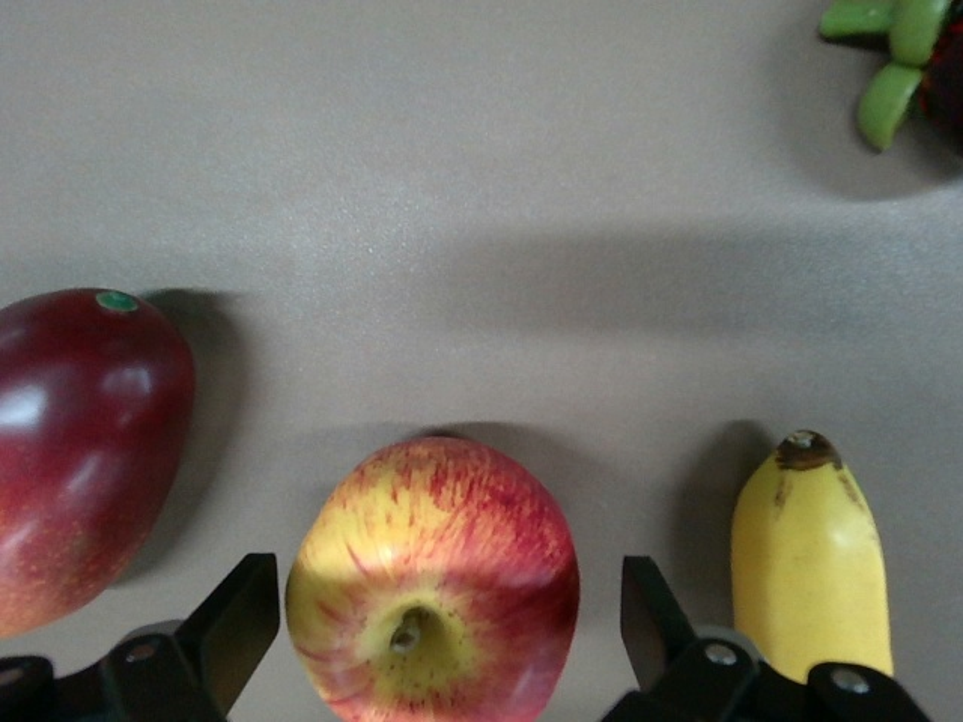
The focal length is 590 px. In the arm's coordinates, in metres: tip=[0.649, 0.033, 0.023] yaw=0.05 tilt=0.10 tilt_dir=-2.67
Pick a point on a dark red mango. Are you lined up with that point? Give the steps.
Dark red mango: pixel (75, 436)
Where the gripper would land: (449, 587)
Gap right in the image ≈ -0.091 m
Gap up in the image ≈ 0.049 m
Image right, in the arm's axes = (cos(yaw), sin(yaw)) = (cos(0.05), sin(0.05)) = (0.999, 0.050)
Image up, in the arm's axes = (-sin(yaw), cos(yaw)) = (-0.050, 0.999)
Move = gap right × image right + gap up × image up = -0.091 × (0.999, 0.050) + 0.049 × (-0.050, 0.999) = (-0.093, 0.044) m
Target = tip + move = (0.649, 0.033) + (-0.093, 0.044) = (0.556, 0.077) m
Distance to move = √((-0.093)² + 0.044²) = 0.103 m
Lined up (within 0.02 m)? 0.103 ≥ 0.02, so no
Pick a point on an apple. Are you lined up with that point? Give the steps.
Apple: pixel (432, 579)
Where the gripper would land: (449, 587)
Gap right in the image ≈ 0.002 m
Gap up in the image ≈ 0.021 m
Image right, in the arm's axes = (cos(yaw), sin(yaw)) = (cos(0.05), sin(0.05)) = (0.999, 0.050)
Image up, in the arm's axes = (-sin(yaw), cos(yaw)) = (-0.050, 0.999)
Move = gap right × image right + gap up × image up = 0.002 × (0.999, 0.050) + 0.021 × (-0.050, 0.999) = (0.001, 0.021) m
Target = tip + move = (0.649, 0.033) + (0.001, 0.021) = (0.650, 0.054) m
Distance to move = √(0.001² + 0.021²) = 0.021 m
Lined up (within 0.02 m)? 0.021 ≥ 0.02, so no
